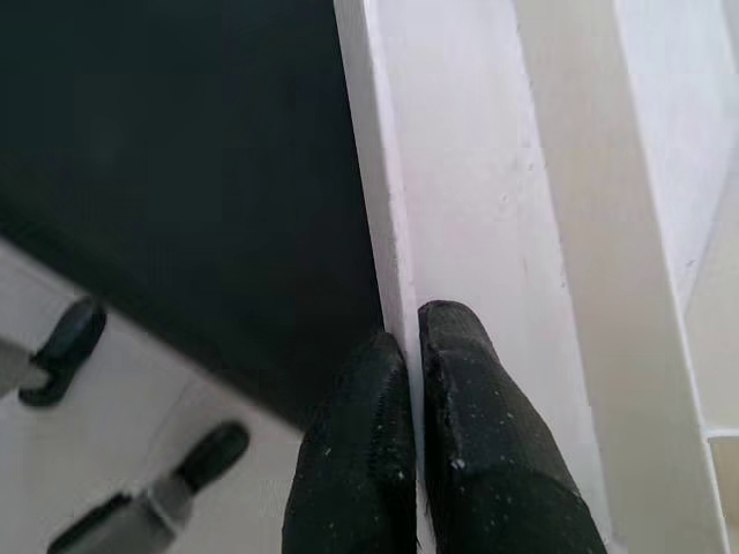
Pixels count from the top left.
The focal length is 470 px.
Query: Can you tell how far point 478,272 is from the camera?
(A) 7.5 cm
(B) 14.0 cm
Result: (B)
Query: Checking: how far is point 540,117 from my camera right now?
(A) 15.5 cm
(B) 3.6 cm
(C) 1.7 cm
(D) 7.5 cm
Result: (A)
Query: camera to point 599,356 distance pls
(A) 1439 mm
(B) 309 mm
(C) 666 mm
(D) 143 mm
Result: (D)
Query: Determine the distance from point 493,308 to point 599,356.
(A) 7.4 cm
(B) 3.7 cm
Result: (B)
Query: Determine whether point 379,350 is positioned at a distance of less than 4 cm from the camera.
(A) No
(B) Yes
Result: (A)
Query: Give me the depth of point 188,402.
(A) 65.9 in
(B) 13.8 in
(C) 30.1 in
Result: (C)
